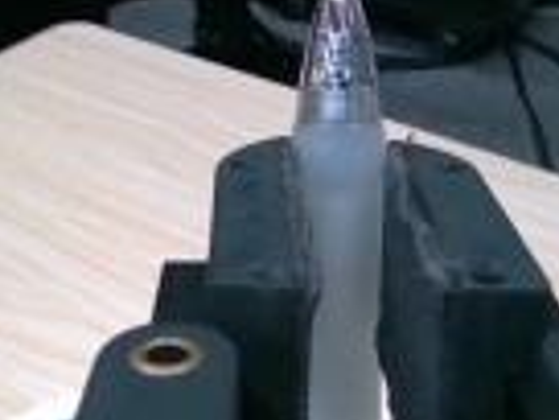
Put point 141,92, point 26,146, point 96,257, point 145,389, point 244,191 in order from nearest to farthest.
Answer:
1. point 145,389
2. point 244,191
3. point 96,257
4. point 26,146
5. point 141,92

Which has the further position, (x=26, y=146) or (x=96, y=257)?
(x=26, y=146)

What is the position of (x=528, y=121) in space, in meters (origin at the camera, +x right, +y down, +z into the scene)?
(0.467, -0.167, 1.685)

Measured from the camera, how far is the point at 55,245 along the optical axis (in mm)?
473

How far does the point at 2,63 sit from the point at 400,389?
24.07 inches

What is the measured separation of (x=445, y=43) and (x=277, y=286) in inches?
73.05

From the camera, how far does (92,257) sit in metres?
0.463

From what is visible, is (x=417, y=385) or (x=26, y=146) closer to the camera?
(x=417, y=385)

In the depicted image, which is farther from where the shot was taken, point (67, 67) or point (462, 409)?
point (67, 67)

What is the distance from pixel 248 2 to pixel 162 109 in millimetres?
1410

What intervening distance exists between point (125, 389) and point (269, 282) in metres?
0.015

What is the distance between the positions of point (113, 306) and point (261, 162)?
348 mm

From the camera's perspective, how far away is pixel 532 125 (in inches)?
66.00

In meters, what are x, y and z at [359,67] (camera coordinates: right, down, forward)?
(0.009, -0.016, 0.103)

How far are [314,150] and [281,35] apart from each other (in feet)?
6.279

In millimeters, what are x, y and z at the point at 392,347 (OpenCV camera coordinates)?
(12, 14, 94)

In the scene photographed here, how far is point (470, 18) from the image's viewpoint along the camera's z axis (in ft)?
5.830

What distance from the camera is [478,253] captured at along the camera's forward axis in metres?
0.080

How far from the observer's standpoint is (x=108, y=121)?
57.0 centimetres

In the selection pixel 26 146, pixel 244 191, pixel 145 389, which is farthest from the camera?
pixel 26 146

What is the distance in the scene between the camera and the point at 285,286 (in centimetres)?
7.5

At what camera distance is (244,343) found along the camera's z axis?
0.076 metres

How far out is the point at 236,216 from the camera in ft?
0.281
